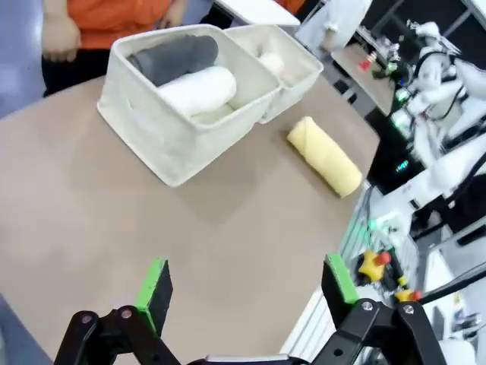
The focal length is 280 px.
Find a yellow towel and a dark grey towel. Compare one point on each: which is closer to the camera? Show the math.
Yellow towel: at (321, 152), depth ~ 63.0 cm
Dark grey towel: at (164, 62), depth ~ 42.5 cm
Compare the depths: 42.5 < 63.0
Answer: dark grey towel
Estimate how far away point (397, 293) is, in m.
0.811
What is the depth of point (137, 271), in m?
0.345
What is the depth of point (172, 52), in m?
0.436
